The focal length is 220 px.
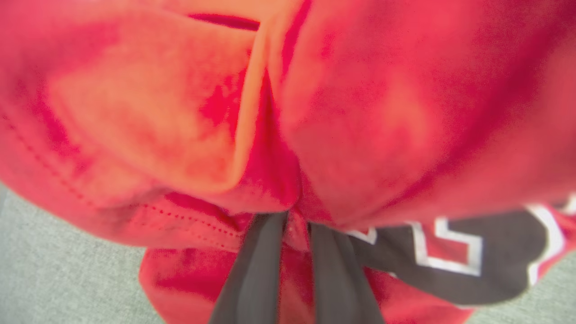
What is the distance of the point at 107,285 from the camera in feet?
0.332

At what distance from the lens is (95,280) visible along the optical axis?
10.5cm

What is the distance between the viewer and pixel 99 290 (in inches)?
4.09
